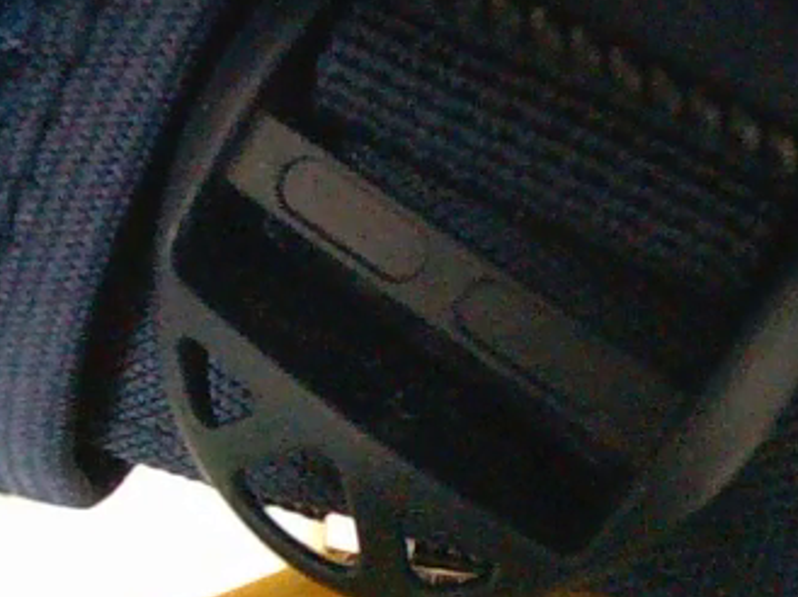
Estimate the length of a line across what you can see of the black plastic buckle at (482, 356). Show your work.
Actual size ≈ 3.7 cm
Edges: (163, 219), (740, 467)
Size in the image = √((740 - 163)² + (467 - 219)²) = 628 px
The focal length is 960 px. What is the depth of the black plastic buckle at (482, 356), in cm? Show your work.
Distance from the camera = focal length · actual size / size in the image = 960 · 3.7 / 628 = 5.7 cm
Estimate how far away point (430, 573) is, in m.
0.062
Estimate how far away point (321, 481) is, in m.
0.066
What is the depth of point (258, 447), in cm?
6.1
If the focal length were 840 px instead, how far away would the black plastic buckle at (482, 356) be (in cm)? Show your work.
Distance from the camera = focal length · actual size / size in the image = 840 · 3.7 / 628 = 4.9 cm
